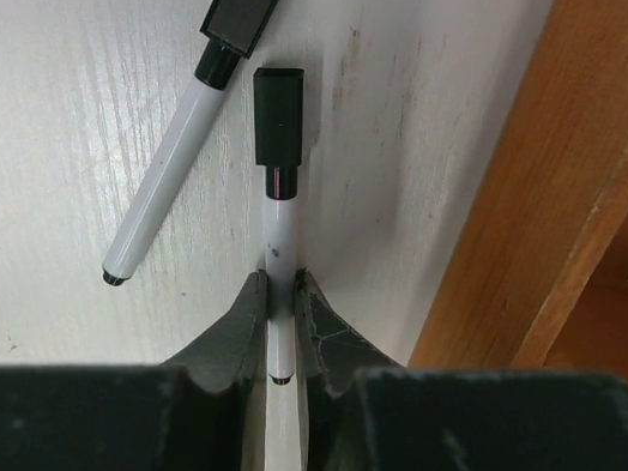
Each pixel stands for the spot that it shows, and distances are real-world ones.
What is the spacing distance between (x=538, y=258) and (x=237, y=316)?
0.07 m

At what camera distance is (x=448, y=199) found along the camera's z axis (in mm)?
139

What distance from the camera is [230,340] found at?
0.09m

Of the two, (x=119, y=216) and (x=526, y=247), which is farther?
(x=119, y=216)

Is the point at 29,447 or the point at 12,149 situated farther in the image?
the point at 12,149

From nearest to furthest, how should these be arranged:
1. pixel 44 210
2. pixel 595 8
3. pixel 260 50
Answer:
pixel 595 8 < pixel 260 50 < pixel 44 210

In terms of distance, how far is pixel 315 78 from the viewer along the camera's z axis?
0.400 ft

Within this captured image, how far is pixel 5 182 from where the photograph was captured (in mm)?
134

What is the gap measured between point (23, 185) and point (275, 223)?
3.04 inches

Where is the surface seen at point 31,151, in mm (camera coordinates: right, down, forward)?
(-82, -24, 130)

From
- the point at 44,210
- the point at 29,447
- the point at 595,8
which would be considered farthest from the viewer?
the point at 44,210

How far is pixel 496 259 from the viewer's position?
118mm

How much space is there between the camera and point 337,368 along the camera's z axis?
0.249ft

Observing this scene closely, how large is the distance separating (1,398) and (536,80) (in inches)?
4.82

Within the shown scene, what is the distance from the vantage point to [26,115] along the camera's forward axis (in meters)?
0.12

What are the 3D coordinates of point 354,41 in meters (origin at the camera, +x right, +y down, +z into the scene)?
(0.010, -0.049, 0.118)

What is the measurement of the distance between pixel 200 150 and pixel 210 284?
0.05 m

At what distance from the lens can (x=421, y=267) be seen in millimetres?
150

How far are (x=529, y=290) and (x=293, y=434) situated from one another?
120mm

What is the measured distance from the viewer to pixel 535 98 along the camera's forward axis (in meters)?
0.11

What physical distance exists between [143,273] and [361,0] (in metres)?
0.10

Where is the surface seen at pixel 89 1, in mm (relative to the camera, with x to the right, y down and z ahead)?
(-56, -58, 112)

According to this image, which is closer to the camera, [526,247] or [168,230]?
[526,247]
